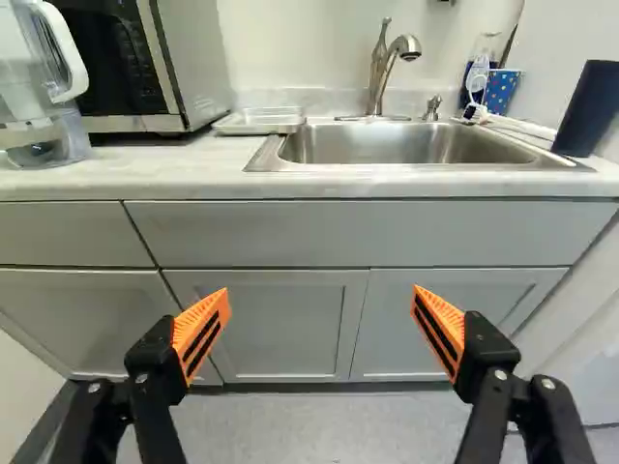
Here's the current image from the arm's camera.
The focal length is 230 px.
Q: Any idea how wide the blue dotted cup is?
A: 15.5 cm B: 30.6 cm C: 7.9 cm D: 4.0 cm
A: C
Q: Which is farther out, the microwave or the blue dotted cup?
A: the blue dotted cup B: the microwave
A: A
